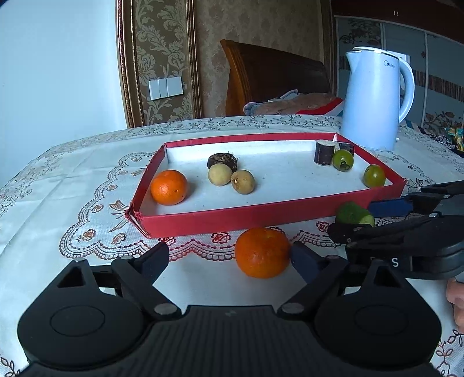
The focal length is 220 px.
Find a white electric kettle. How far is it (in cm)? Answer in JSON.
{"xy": [374, 98], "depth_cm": 35.5}
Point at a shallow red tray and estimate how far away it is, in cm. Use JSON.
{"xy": [220, 216], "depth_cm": 18.6}
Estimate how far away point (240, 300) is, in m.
0.144
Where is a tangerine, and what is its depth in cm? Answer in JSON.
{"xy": [169, 187], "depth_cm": 22.7}
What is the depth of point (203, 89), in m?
1.088
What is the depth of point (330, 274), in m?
0.079
